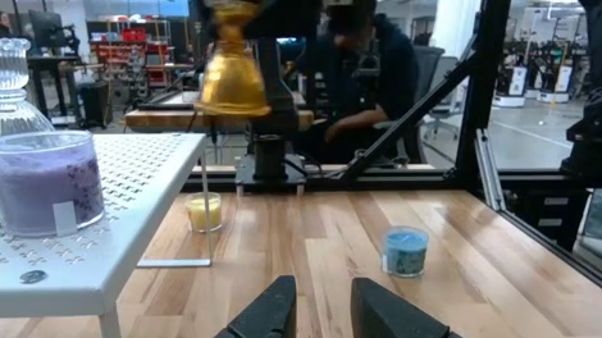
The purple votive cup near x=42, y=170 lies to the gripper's left.
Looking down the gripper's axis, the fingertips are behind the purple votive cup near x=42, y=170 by 9 cm.
